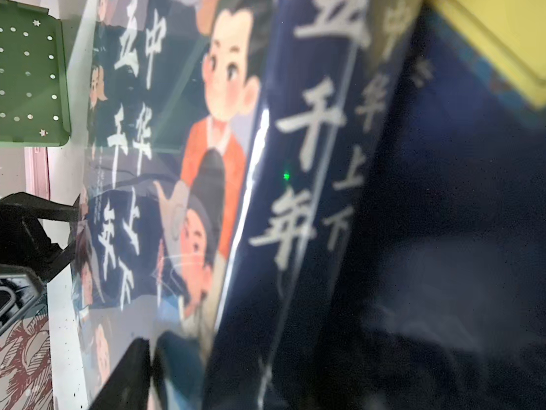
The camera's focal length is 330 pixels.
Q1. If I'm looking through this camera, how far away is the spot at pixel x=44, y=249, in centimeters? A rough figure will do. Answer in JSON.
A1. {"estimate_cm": 23}

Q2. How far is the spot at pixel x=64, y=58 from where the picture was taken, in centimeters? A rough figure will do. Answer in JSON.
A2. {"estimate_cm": 41}

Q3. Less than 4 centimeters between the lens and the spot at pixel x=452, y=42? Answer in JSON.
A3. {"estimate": false}

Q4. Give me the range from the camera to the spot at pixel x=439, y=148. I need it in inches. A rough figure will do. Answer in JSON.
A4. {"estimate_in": 3}

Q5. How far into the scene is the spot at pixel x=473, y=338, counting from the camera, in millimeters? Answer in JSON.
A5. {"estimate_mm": 71}

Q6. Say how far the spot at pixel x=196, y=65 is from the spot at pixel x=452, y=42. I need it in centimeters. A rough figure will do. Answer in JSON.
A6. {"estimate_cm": 5}

